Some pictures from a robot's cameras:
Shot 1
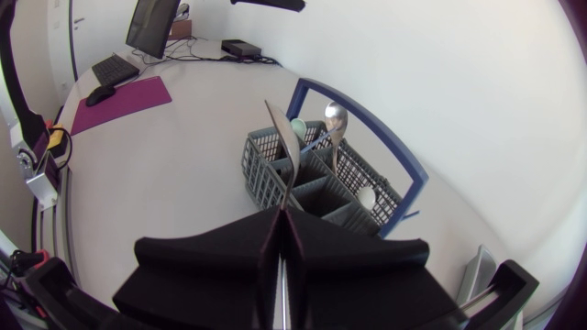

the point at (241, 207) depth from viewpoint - 13 inches
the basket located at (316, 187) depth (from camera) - 11 inches
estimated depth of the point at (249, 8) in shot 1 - 39 inches
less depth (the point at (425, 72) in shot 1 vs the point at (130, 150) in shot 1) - the point at (130, 150) in shot 1
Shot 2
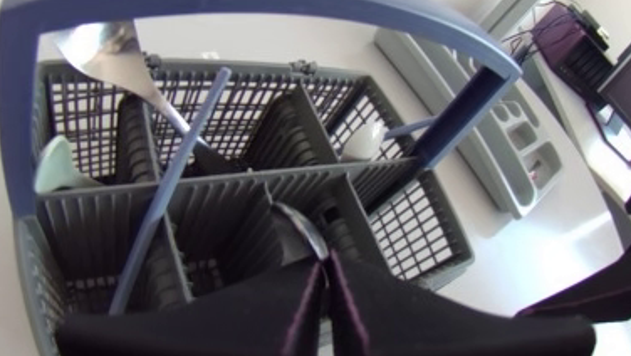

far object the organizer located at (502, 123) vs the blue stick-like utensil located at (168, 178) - the organizer
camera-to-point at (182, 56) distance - 14 inches
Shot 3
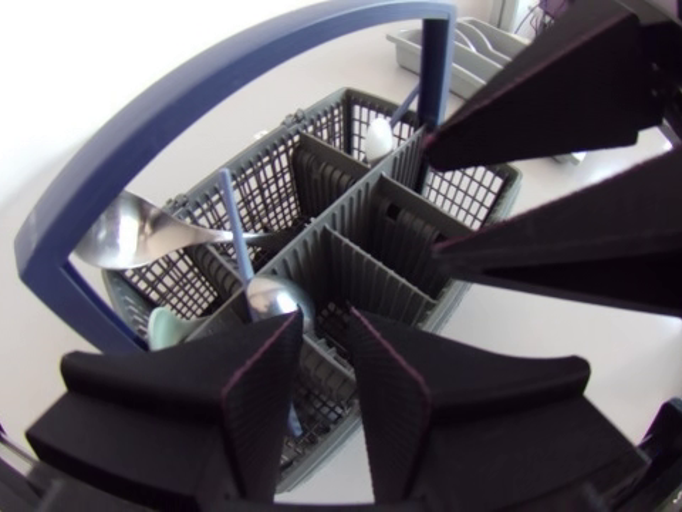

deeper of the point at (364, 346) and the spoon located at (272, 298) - the spoon located at (272, 298)
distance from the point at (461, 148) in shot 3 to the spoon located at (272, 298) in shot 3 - 4 inches
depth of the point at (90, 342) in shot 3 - 3 inches
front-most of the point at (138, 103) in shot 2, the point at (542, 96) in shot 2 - the point at (138, 103) in shot 2
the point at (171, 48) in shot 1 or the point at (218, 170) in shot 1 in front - the point at (218, 170) in shot 1
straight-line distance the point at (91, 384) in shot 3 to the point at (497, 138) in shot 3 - 4 inches
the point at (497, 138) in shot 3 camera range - 3 inches
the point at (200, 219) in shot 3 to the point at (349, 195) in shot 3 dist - 4 inches
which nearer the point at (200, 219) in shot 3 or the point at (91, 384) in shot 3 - the point at (91, 384) in shot 3
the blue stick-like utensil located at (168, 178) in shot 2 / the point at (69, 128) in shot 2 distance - 3 inches
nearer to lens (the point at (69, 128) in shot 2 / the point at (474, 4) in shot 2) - the point at (69, 128) in shot 2
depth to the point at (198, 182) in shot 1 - 14 inches
